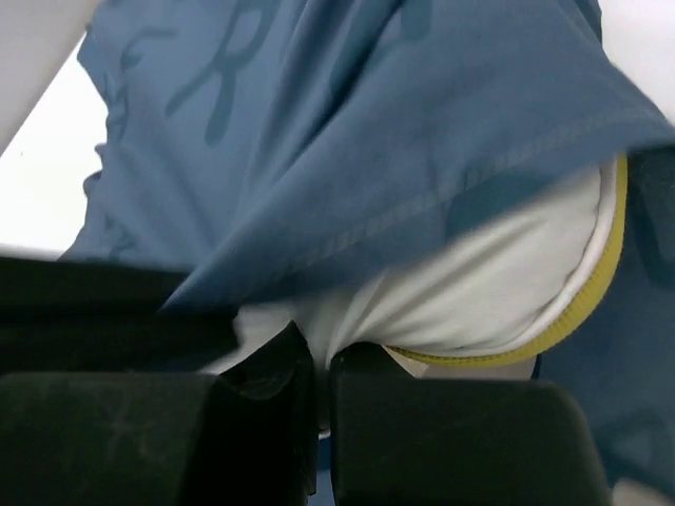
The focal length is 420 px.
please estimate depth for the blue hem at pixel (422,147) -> 8.9 cm.
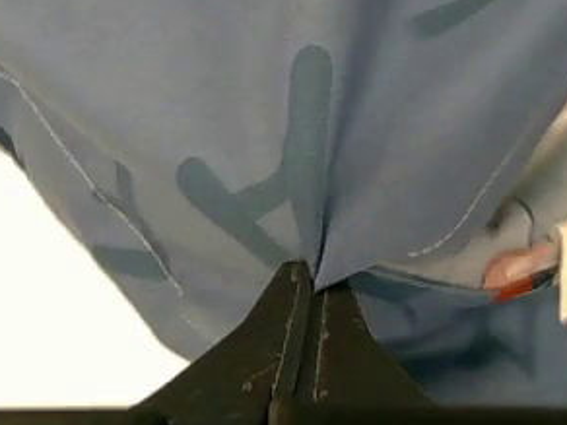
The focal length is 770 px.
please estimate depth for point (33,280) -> 35.3 cm.
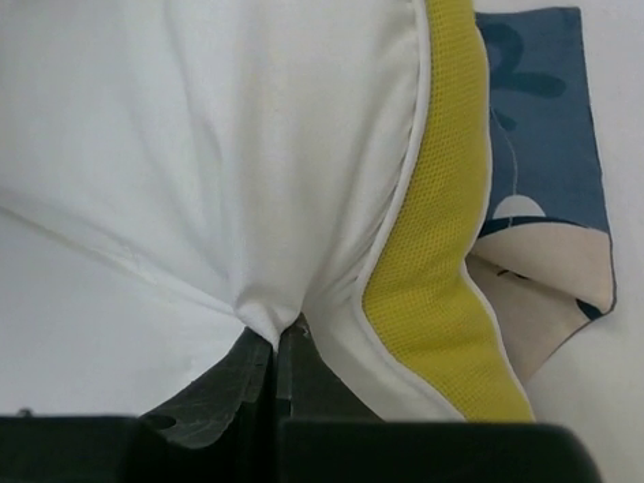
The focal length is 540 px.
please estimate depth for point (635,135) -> 26.4 cm.
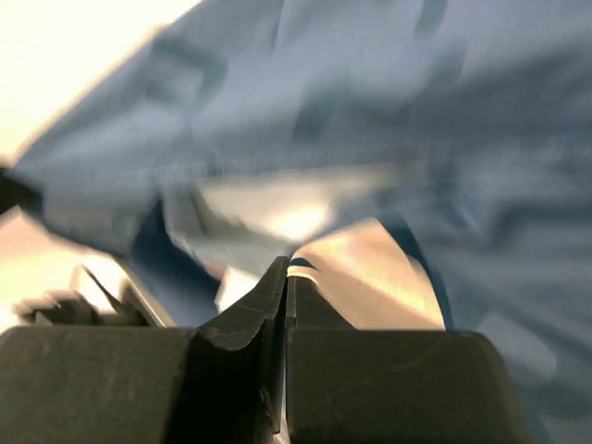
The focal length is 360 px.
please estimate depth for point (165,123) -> 20.6 cm.
